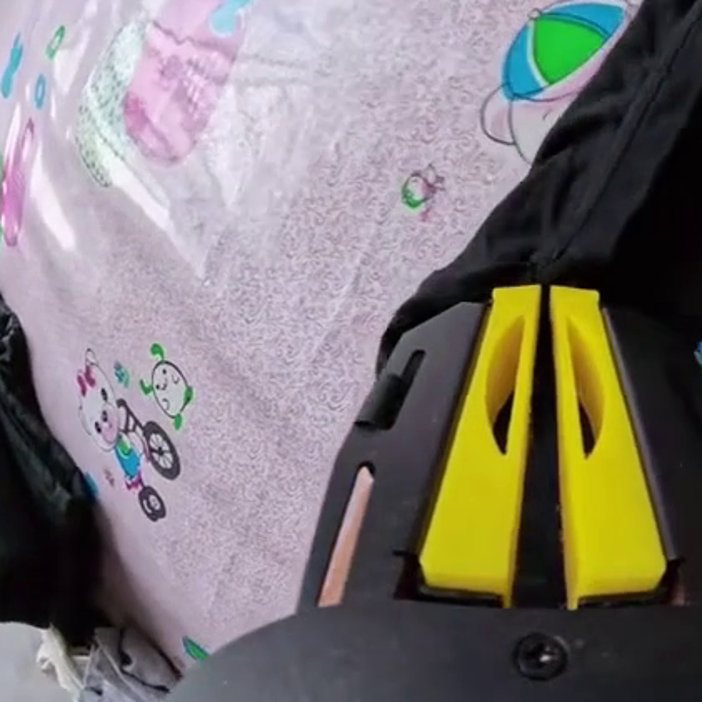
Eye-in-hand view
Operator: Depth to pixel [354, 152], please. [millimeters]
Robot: 179 mm
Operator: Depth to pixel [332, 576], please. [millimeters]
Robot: 71 mm
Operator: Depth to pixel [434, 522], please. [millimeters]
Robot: 72 mm
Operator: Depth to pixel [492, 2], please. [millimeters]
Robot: 151 mm
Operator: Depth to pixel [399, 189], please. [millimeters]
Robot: 171 mm
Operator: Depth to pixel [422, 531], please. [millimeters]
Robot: 72 mm
